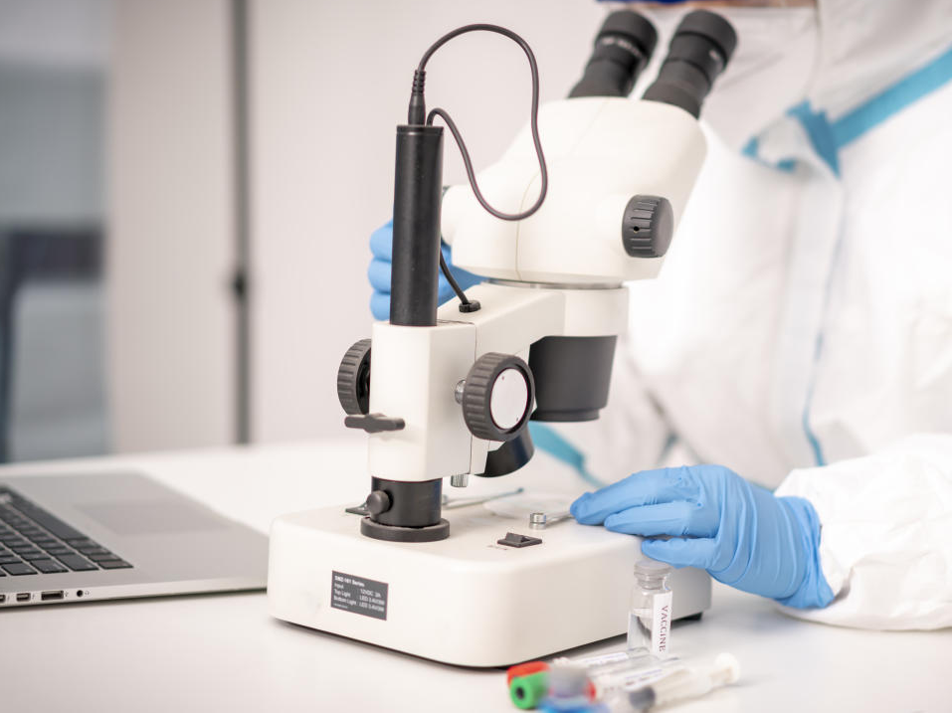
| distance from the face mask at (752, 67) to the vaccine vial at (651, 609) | 17.6 inches |
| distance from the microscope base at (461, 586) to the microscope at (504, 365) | 4.3 inches |
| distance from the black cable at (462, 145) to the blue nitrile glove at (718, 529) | 9.5 inches |
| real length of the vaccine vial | 1.8 inches |
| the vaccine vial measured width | 0.8 inches |
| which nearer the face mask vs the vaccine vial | The vaccine vial |
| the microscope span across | 8.4 inches |
